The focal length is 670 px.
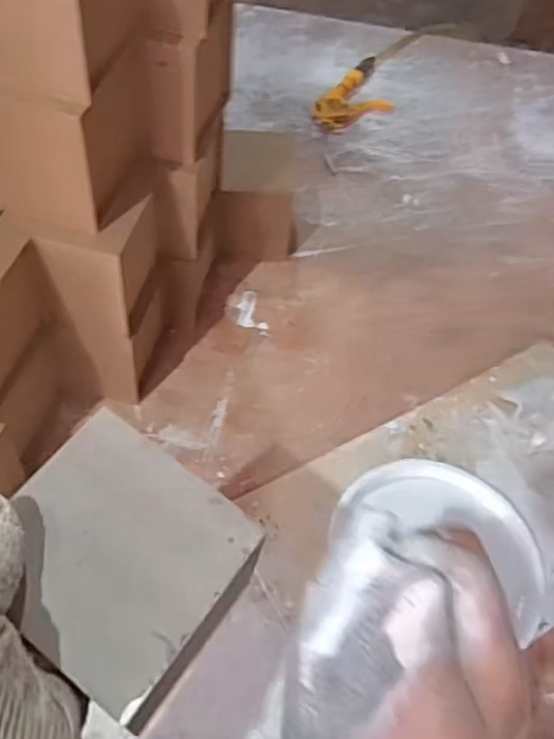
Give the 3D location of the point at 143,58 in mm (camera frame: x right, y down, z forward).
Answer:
(-107, -248, 516)

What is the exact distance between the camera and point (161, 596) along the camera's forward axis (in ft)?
1.038

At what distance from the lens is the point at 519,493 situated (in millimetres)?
672

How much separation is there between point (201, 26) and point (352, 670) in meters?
0.457

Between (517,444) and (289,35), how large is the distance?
811 millimetres

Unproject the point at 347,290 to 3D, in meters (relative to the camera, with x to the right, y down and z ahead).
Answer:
(0.083, -0.095, 0.801)

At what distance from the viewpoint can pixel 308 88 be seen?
1035 millimetres

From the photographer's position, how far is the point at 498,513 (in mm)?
607

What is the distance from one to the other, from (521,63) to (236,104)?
1.569 ft

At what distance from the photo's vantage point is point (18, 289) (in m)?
0.536

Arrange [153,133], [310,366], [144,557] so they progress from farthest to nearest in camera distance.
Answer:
1. [310,366]
2. [153,133]
3. [144,557]

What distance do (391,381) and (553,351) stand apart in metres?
0.177

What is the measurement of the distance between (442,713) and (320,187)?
2.502ft

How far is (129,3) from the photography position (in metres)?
0.476

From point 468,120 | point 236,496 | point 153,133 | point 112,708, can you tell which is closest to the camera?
point 112,708

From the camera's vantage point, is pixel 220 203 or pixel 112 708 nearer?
pixel 112 708

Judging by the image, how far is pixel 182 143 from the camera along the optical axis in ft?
1.894

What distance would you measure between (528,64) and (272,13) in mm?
442

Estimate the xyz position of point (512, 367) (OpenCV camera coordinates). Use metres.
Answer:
(0.255, -0.004, 0.750)

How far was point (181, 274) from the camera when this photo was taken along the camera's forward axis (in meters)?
0.709

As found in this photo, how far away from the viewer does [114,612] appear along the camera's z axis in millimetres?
309

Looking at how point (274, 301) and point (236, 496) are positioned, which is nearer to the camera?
point (236, 496)

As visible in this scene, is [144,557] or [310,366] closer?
[144,557]
